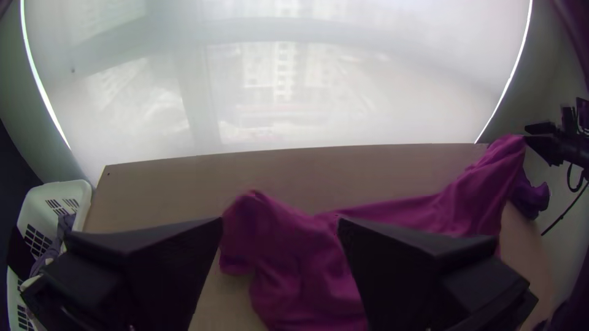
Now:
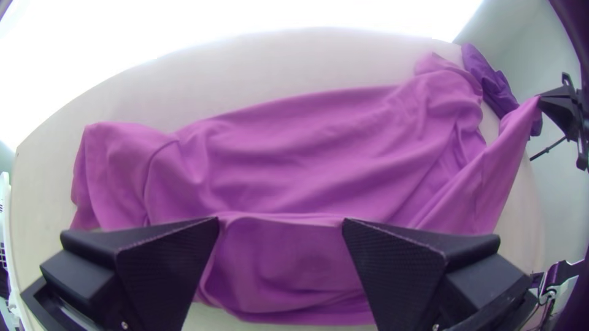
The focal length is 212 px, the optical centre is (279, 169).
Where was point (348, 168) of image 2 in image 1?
hidden
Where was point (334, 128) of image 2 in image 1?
[403, 224]
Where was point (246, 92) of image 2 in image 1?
[353, 195]
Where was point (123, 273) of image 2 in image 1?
on the gripper
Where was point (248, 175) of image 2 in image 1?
hidden
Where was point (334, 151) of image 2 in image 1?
hidden
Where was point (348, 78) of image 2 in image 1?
[410, 189]
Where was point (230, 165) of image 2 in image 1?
hidden
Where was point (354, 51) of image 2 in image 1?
[414, 168]
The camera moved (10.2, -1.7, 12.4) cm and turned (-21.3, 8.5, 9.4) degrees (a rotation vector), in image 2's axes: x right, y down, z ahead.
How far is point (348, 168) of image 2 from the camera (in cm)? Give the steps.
Same point in image 1: hidden, so can't triangulate
Depth by eye ≈ 17.8 cm
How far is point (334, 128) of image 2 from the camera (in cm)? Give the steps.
Same point in image 1: (403, 224)
Lens distortion: too large to triangulate
Depth by eye ≈ 19.9 cm
